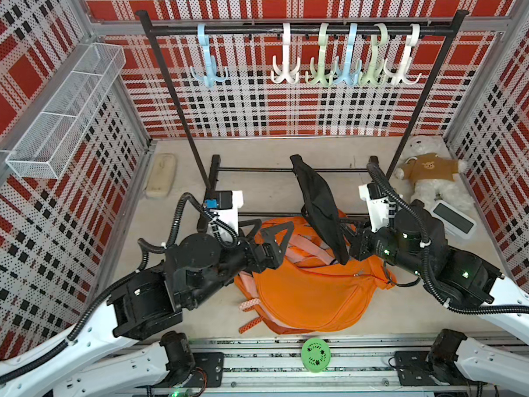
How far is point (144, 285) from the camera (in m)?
0.457
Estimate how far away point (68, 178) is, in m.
0.845
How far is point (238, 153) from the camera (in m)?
1.188
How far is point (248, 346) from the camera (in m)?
0.809
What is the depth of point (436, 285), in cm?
49.1
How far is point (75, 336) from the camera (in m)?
0.427
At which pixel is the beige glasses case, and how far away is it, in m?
(163, 166), 1.100 m
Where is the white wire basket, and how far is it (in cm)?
(45, 148), 69.5 cm
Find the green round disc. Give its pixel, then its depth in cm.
(315, 353), 73.3 cm
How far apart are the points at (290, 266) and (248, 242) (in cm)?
36.6
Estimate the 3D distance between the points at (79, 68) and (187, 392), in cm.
81.9
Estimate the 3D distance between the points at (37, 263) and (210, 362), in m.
0.460
